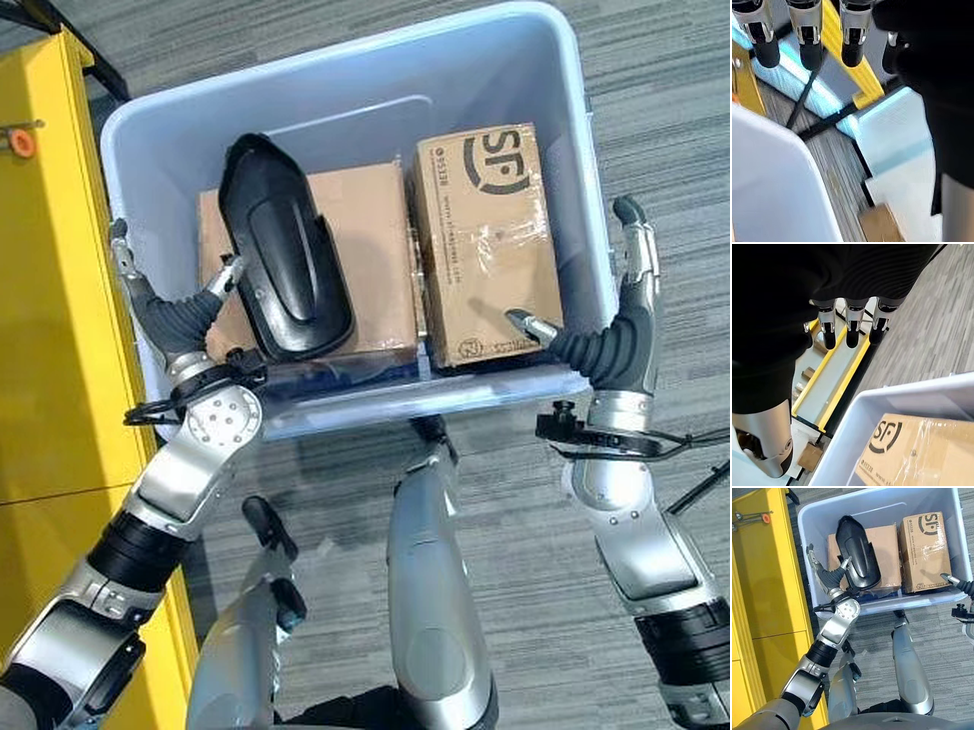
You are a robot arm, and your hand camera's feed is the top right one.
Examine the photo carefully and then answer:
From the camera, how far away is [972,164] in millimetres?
65

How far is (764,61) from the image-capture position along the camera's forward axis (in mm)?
173

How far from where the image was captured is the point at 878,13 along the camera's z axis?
0.223 ft

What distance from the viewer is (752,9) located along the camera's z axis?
5.35 inches

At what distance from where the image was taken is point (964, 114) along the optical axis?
6.0 centimetres

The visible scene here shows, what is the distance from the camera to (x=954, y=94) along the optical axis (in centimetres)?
5.8

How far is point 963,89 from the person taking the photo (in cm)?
5.7

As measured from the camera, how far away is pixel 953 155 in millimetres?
67
